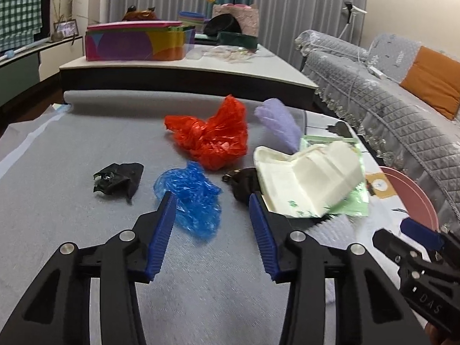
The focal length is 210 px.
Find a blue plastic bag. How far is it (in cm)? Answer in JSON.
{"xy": [199, 210], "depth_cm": 20.0}
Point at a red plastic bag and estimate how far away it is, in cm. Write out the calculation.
Position in the image: (218, 141)
Opposite edges: (181, 146), (246, 124)
Size in the image = sqrt((246 - 181)^2 + (146 - 124)^2) = 69 px
Real size ≈ 9.9 cm
Distance = focal length * real size / size in the image = 210 * 9.9 / 69 = 30.1 cm
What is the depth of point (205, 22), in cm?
80.5
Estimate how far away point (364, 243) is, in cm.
19.2
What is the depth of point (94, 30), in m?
0.367
